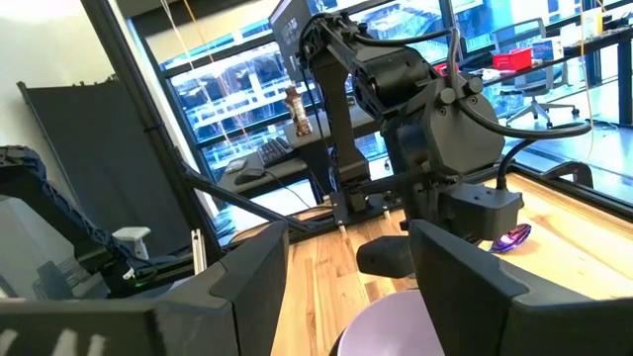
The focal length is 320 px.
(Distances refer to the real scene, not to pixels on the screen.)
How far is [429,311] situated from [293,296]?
52.6 centimetres

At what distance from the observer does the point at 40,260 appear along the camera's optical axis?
1.478 meters

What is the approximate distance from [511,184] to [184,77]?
11.693 ft

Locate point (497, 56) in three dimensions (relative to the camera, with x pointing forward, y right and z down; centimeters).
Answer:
(251.5, 137.4, -96.7)

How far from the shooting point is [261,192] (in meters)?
1.179

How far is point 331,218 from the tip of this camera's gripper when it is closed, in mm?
686

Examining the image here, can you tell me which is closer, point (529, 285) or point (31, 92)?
point (529, 285)

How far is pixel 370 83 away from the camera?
1.168 ft

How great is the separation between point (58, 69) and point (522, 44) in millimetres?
4581

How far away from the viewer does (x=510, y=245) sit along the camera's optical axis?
0.502 metres

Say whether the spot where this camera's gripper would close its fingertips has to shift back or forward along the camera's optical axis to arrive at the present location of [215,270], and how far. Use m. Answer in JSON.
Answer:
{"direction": "back", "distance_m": 0.039}

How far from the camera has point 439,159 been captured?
0.943ft

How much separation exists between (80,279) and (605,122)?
4.386 m

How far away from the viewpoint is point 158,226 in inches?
121.54

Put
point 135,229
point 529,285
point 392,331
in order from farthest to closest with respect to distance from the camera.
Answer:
1. point 135,229
2. point 392,331
3. point 529,285

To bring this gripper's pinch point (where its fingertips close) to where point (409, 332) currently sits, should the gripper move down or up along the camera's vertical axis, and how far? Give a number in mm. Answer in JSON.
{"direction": "down", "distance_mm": 162}

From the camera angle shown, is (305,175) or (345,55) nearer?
(345,55)

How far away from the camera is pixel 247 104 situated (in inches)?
140.72

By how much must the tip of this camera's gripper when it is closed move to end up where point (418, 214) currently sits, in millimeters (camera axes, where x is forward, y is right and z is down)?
(229, 90, 18)

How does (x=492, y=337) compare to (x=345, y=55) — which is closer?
(x=492, y=337)

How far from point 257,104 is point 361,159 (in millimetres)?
3081

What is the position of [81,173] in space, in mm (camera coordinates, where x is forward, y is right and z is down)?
(2758, -2095, -52)

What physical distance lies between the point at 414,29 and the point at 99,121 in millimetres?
3335

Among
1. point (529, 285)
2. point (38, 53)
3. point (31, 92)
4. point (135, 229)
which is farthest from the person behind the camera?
point (38, 53)

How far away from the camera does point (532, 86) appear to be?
3460mm

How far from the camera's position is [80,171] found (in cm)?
275.7

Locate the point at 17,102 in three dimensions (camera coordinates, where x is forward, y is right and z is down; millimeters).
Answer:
(2588, -2486, -627)
